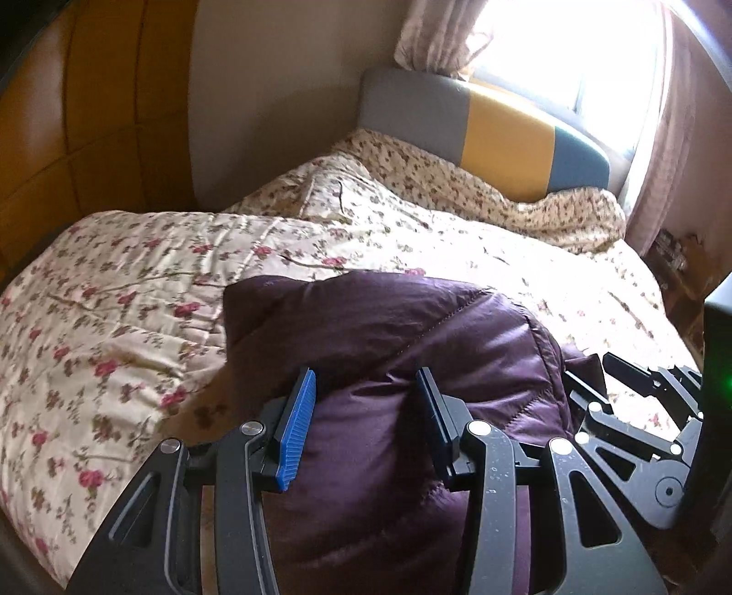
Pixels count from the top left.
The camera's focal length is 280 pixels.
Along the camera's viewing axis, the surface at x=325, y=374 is 0.124 meters out.
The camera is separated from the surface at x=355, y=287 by 0.147 meters.
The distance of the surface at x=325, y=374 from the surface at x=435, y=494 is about 0.070 meters.
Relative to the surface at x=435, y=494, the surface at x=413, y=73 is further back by 0.641 meters.
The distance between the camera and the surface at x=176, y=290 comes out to 0.269 meters.
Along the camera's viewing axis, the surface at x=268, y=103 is 1.003 meters out.
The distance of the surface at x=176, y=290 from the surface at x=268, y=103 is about 1.200 meters.
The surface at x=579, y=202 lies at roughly 0.847 meters from the camera.
